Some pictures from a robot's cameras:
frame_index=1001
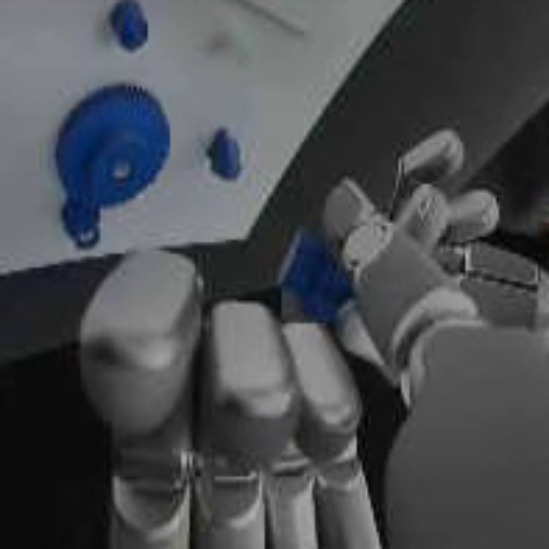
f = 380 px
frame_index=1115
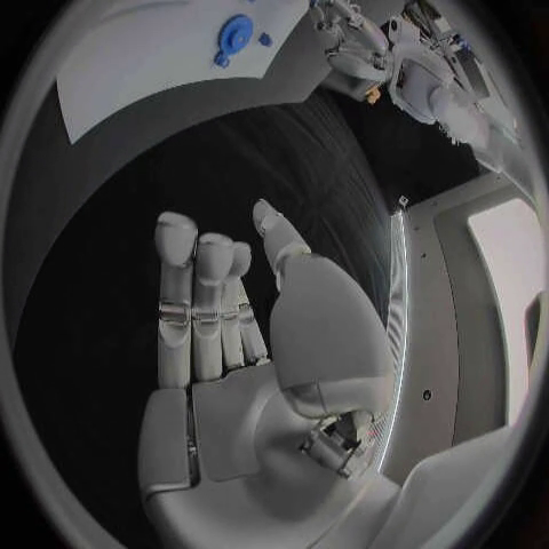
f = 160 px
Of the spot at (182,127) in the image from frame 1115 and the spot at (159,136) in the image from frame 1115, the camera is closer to the spot at (159,136) in the image from frame 1115.
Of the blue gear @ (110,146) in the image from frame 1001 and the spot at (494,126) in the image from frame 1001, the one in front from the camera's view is the blue gear @ (110,146) in the image from frame 1001.
